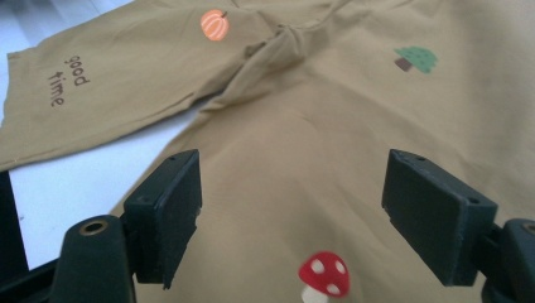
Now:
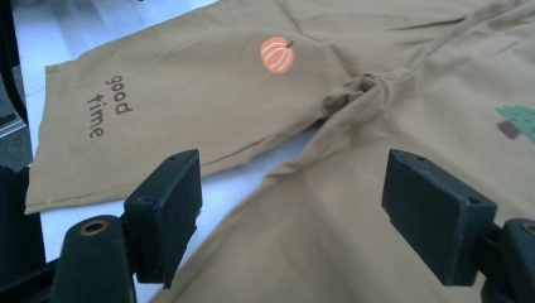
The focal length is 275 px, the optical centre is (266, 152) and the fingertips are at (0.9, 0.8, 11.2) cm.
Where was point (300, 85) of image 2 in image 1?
[235, 47]
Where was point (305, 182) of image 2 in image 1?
[237, 118]
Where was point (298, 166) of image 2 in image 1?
[225, 101]
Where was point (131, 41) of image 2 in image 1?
[86, 26]
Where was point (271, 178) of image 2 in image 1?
[205, 113]
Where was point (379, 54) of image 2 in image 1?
[299, 16]
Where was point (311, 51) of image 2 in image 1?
[242, 18]
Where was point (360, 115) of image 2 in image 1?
[274, 56]
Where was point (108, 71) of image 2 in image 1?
[67, 53]
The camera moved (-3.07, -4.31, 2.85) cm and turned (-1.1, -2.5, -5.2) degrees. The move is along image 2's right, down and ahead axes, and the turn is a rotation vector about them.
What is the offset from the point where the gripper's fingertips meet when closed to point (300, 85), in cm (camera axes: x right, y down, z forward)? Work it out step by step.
Same point in image 1: (235, 47)
Lens distortion: small
With the camera's turn undone = (235, 47) rotated by (1.1, 2.5, 5.2) degrees = (257, 39)
Disparity in y = 39 − 85 = -46 px
Pixels from centre = 39 − 152 = -113 px
Depth = (focal length × move down − pixels from centre × move ahead) / disparity = (275 × (-4.31) − (-113) × 2.85) / (-46) = (-1185.25 − (-322.05)) / (-46) = -863.2 / (-46) = 18.8 cm
Right of the camera = (x − centre x) × depth / focal length = (300 − 266) × 18.8 / 275 = 2.3 cm
Down from the camera = (y − centre y) × depth / focal length = (85 − 152) × 18.8 / 275 = -4.6 cm
Offset = (right, down, depth) − fingertips = (2.3, -4.6, 18.8) − (0.9, 0.8, 11.2) = (1.4, -5.4, 7.6) cm
If I closed now, would that point be between the fingertips? no
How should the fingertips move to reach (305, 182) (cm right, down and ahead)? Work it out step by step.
Same point in image 1: (237, 118)
Lens distortion: small
With the camera's turn undone = (237, 118) rotated by (1.1, 2.5, 5.2) degrees = (252, 111)
Disparity in y = 111 − 182 = -71 px
Pixels from centre = 111 − 152 = -41 px
Depth = (focal length × move down − pixels from centre × move ahead) / disparity = (275 × (-4.31) − (-41) × 2.85) / (-71) = (-1185.25 − (-116.85)) / (-71) = -1068.4 / (-71) = 15.0 cm
Right of the camera = (x − centre x) × depth / focal length = (305 − 266) × 15.0 / 275 = 2.1 cm
Down from the camera = (y − centre y) × depth / focal length = (182 − 152) × 15.0 / 275 = 1.6 cm
Offset = (right, down, depth) − fingertips = (2.1, 1.6, 15.0) − (0.9, 0.8, 11.2) = (1.2, 0.8, 3.8) cm
If I closed now, would that point be between the fingertips? no
